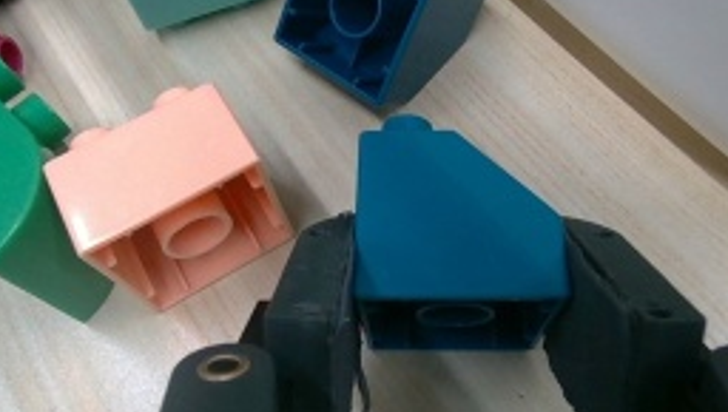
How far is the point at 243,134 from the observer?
10.3cm

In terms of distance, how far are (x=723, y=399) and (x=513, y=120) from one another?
88mm

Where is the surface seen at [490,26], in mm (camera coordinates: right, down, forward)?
(31, -44, 150)

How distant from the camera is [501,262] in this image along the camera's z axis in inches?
3.25

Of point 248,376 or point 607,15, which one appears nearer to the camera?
point 248,376

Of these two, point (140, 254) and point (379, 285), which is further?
point (140, 254)

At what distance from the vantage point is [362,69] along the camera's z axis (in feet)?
0.45

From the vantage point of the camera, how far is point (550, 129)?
13.5 cm

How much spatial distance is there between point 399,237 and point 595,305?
0.03 m

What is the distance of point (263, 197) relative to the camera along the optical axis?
111mm

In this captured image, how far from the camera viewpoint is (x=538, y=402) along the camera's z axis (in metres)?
0.11

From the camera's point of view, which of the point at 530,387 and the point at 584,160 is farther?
the point at 584,160

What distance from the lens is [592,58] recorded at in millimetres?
142

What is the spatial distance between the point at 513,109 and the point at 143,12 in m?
0.09

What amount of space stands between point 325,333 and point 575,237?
0.131ft

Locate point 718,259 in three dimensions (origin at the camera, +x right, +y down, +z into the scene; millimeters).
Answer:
(71, 11, 119)

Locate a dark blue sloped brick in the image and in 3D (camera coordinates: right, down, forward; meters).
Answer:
[453, 237], at (0.012, 0.004, 0.084)

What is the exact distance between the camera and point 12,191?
0.10 m

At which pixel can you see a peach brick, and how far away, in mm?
(172, 211), 103 mm
